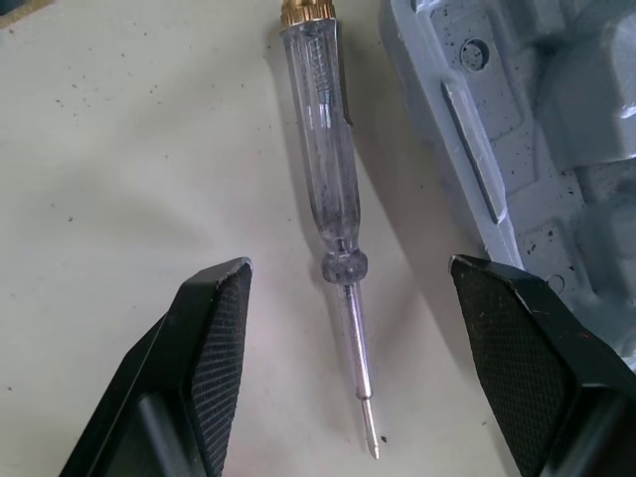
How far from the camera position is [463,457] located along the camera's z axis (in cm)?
13.0

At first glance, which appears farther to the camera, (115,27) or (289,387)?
(289,387)

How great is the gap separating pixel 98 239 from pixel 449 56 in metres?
0.10

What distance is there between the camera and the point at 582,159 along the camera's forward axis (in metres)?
0.10

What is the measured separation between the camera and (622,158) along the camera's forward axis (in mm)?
94

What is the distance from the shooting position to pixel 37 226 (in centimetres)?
10.1

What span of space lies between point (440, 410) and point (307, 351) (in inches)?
1.93

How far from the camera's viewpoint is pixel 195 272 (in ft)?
0.35

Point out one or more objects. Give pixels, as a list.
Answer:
- clear-handled screwdriver [324, 189]

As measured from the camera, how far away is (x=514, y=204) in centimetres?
10.3

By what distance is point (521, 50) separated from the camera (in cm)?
9.6

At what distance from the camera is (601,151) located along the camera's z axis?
97 millimetres

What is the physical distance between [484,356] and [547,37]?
0.260 feet

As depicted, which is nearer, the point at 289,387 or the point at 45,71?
the point at 45,71

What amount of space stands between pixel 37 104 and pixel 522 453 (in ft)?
0.43

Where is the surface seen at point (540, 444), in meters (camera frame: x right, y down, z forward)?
(0.037, 0.034, 0.064)

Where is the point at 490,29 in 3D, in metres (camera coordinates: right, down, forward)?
(0.042, -0.052, 0.095)
